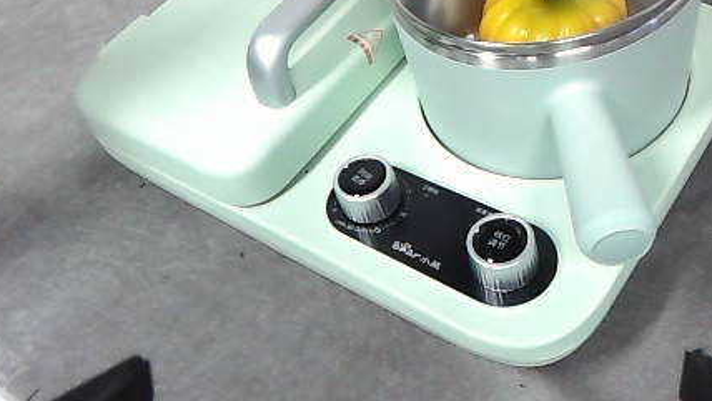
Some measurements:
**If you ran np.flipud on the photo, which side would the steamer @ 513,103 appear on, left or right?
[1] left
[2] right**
2

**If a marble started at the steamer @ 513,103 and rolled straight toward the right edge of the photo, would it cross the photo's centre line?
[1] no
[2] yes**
1

